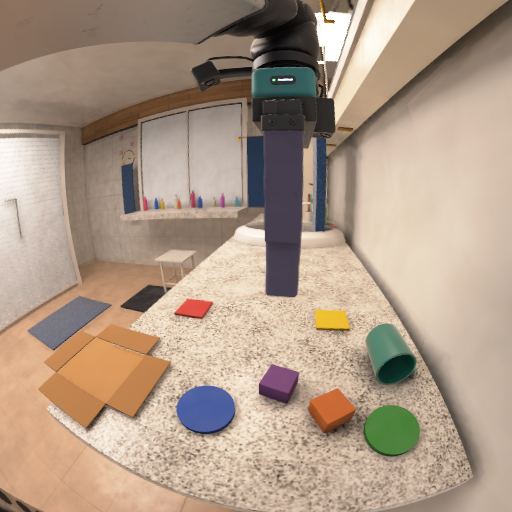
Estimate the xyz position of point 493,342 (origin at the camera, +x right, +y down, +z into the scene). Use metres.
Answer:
(0.348, 0.127, 0.175)

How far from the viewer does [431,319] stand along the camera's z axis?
14.52 inches

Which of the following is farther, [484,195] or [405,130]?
[405,130]

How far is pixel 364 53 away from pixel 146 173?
3302mm

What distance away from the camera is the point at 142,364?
351 mm

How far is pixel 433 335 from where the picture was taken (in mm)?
350

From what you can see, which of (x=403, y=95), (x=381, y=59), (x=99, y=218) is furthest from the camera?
(x=99, y=218)

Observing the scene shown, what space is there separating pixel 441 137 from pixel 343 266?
613 mm

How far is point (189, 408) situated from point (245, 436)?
94 mm

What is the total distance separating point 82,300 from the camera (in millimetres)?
2231

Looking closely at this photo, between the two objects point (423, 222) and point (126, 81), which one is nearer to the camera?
point (423, 222)

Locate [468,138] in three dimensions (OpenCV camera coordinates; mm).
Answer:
(372, -205, 225)

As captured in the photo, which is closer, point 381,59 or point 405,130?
point 381,59

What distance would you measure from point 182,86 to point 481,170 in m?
3.31

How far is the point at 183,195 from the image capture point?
115.60 inches

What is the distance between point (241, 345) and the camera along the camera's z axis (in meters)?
0.43

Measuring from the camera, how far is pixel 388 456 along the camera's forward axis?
0.17 meters

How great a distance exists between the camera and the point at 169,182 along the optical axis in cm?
291.1

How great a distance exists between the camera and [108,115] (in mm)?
2706

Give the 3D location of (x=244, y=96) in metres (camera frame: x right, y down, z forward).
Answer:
(-0.147, -2.044, 2.364)

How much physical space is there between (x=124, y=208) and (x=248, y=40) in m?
2.91

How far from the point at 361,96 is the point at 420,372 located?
721 mm

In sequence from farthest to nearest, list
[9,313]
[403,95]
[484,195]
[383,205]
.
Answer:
[9,313] > [383,205] > [403,95] > [484,195]
